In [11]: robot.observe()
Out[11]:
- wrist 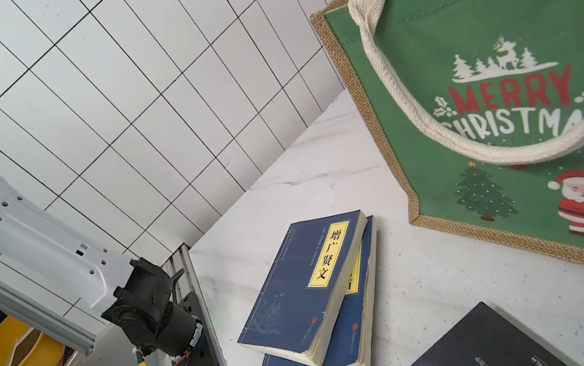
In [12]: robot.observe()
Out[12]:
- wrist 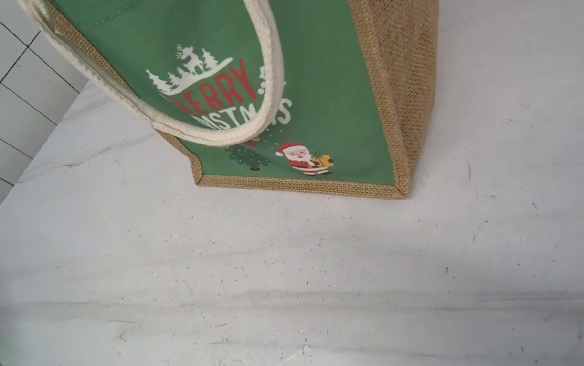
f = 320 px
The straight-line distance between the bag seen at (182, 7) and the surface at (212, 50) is 2.7 centimetres.
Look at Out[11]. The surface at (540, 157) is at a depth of 21.5 centimetres.
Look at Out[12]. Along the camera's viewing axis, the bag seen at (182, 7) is 20.2 centimetres out.
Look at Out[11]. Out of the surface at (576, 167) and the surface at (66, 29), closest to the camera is the surface at (576, 167).
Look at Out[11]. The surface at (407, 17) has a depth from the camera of 23.8 centimetres.
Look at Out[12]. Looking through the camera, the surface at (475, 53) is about 35.4 centimetres away.
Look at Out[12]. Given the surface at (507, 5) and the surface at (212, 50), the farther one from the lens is the surface at (507, 5).
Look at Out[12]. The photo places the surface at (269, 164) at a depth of 34.7 centimetres.
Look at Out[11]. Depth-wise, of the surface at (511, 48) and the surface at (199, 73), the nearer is the surface at (511, 48).
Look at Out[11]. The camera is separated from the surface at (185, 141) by 71.7 centimetres.
